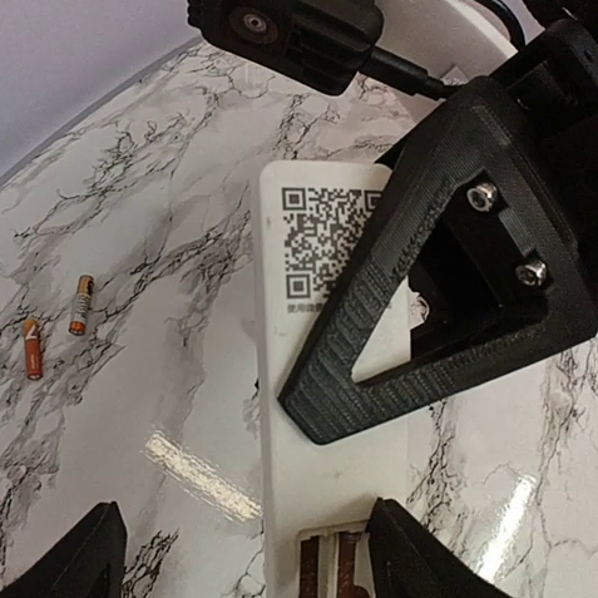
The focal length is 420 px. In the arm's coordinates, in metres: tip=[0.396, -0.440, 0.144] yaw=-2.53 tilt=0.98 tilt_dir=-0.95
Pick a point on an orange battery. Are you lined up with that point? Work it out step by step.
Orange battery: pixel (29, 327)
Going straight down, the gripper lands at: (254, 535)
Gap right in the image ≈ -0.149 m
Gap up in the image ≈ 0.127 m
Image right, in the arm's axes = (cos(yaw), sin(yaw)) = (cos(-2.53), sin(-2.53)) = (-0.819, -0.574)
Image up, in the arm's axes = (-sin(yaw), cos(yaw)) = (0.574, -0.819)
Move = gap right × image right + gap up × image up = -0.149 × (-0.819, -0.574) + 0.127 × (0.574, -0.819) = (0.195, -0.018) m
Goal = tip + move = (0.396, -0.440) + (0.195, -0.018) = (0.591, -0.458) m
Length of the move = √(0.195² + (-0.018)²) = 0.196 m
Lined up (within 0.02 m)? 0.196 ≥ 0.02, so no
